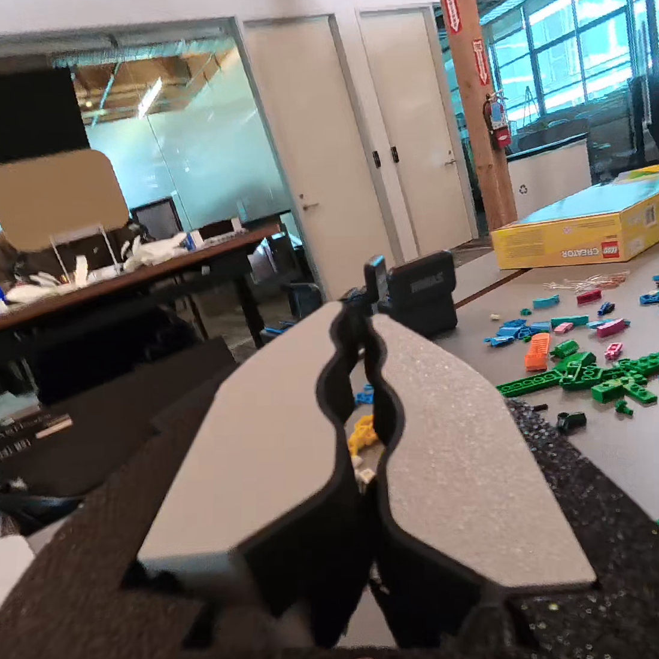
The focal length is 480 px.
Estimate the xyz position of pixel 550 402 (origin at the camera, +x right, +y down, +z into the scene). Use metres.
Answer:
(0.151, 0.051, 0.314)

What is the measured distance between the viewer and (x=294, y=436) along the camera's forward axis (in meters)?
0.09

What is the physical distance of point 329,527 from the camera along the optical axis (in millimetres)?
70

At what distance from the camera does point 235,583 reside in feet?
0.20

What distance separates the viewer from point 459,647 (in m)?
0.05

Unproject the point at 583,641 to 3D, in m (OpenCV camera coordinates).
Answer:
(0.030, 0.037, 0.053)

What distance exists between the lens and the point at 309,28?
438.1cm

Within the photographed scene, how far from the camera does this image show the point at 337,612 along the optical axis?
0.655ft

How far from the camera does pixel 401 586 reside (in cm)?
7.1

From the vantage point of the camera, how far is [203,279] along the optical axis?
1.73m

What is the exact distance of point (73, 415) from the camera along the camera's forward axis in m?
0.50
